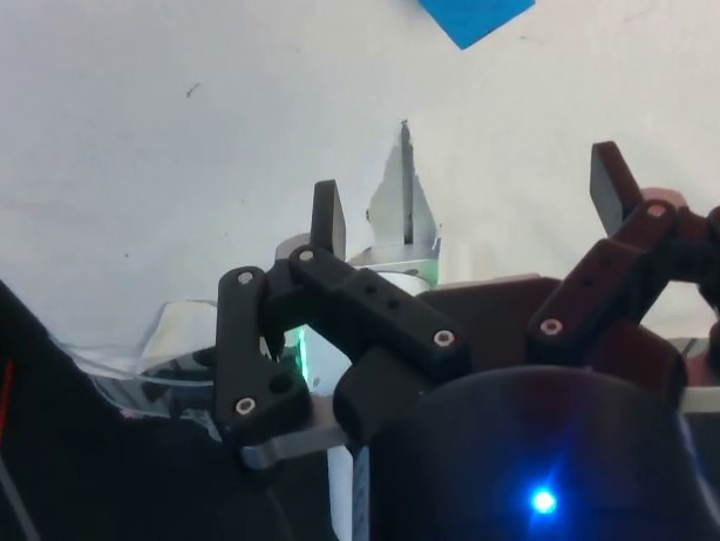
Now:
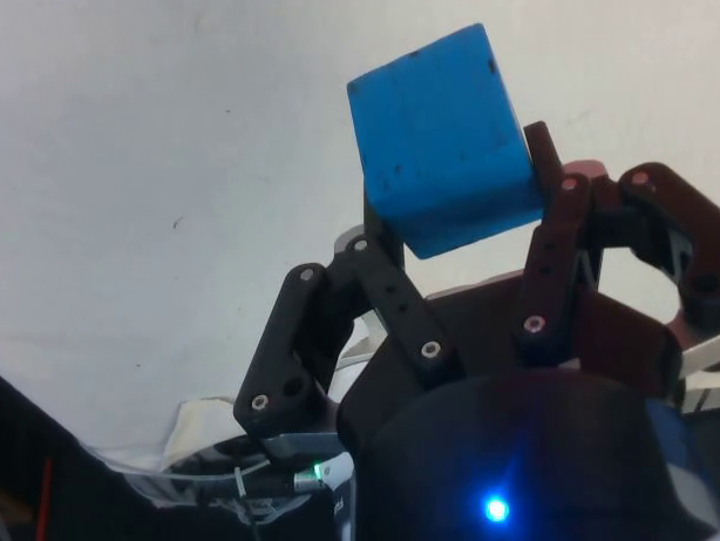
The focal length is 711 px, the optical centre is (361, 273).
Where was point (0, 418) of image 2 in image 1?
out of view
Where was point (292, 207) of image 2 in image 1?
[316, 87]
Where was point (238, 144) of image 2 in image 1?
[270, 2]
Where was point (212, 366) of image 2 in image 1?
[204, 265]
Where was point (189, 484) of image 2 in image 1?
[162, 392]
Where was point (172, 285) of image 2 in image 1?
[174, 166]
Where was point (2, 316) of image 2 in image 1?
out of view
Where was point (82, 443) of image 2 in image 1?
[53, 336]
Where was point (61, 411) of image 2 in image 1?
[36, 300]
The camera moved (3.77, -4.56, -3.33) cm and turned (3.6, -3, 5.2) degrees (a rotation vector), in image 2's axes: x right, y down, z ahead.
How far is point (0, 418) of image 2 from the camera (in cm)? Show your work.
Match in image 1: out of view, so can't triangulate
Depth by eye ≈ 104.9 cm
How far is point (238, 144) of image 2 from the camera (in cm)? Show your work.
Match in image 1: (270, 2)
Lens distortion: small
Without the rotation = (270, 2) rotated by (-3.6, 3, -5.2) degrees = (288, 61)
Shift in y = 61 - 144 = -83 px
Pixels from centre = 61 - 273 = -212 px
Depth = (focal length · move down - pixels from centre · move ahead) / shift = (711 · (-4.56) - (-212) · (-3.33)) / (-83) = (-3242.16 - 705.96) / (-83) = -3948.12 / (-83) = 47.6 cm
